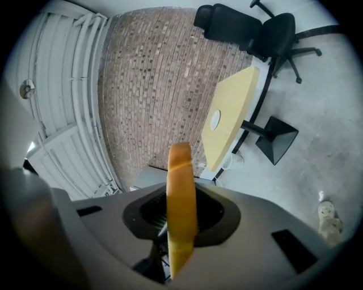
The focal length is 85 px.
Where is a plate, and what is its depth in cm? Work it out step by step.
Position in the image: (215, 119)
Opposite edges: (213, 130), (217, 110)
Size in pixels = √((217 − 213)² + (130 − 110)²) = 20 px
Real size ≈ 15.4 cm
Depth = focal length × real size / size in pixels = 85 × 15.4 / 20 = 65.5 cm
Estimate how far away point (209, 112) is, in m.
0.891
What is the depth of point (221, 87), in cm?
62.5
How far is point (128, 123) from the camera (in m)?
1.315
